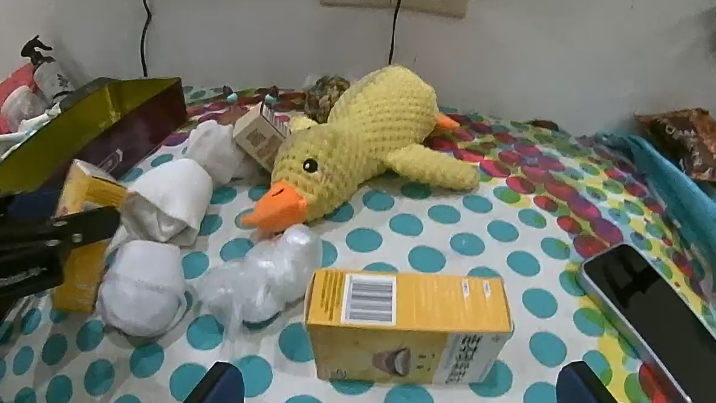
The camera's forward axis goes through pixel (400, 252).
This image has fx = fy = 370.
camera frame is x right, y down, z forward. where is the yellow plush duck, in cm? (-1.8, -9.5, 26.3)
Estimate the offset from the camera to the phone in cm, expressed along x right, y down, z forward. (19.6, 7.7, 17.8)
